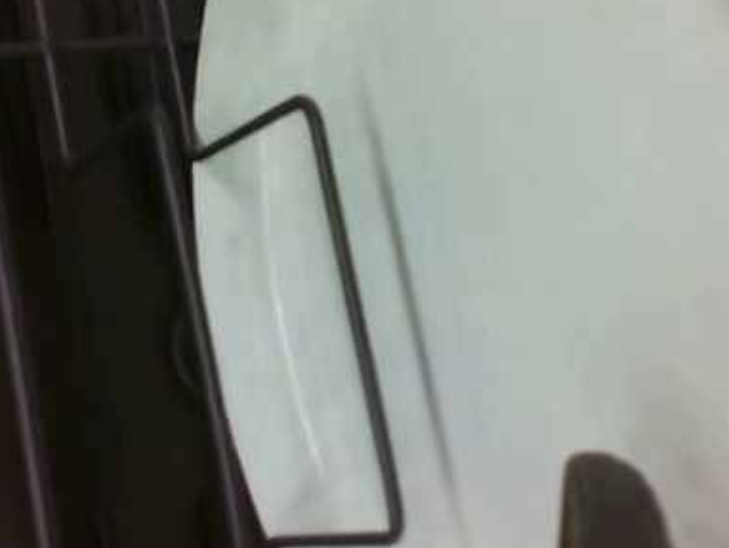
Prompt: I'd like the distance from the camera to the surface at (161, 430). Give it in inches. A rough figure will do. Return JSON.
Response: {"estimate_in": 12}

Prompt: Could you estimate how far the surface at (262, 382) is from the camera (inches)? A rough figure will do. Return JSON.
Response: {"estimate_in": 10}

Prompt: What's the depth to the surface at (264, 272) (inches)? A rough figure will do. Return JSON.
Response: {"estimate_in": 10}

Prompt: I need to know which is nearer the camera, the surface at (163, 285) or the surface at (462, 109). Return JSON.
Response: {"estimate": "surface at (462, 109)"}

